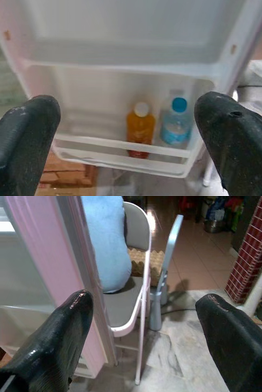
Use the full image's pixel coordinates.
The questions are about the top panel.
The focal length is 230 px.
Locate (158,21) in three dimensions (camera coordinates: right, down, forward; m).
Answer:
(0.042, -0.120, 0.352)

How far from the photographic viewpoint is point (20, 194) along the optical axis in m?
0.063

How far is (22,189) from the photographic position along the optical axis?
2.51 inches

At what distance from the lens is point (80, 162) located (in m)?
0.592

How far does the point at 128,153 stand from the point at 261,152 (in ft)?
1.682

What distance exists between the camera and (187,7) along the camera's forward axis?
332 millimetres

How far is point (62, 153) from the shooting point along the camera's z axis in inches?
22.92

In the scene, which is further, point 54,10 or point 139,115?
point 139,115

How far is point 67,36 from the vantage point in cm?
38.4

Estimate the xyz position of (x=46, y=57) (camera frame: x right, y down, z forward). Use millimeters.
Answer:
(-144, -69, 372)

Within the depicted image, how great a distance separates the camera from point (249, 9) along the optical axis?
0.266 metres

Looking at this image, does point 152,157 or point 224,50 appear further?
point 152,157

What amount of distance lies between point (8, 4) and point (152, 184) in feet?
2.398

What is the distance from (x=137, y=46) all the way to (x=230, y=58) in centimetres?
14.6

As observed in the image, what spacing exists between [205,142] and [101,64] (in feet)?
0.935

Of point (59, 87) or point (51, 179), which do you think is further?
point (51, 179)

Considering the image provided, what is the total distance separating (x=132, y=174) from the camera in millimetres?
858
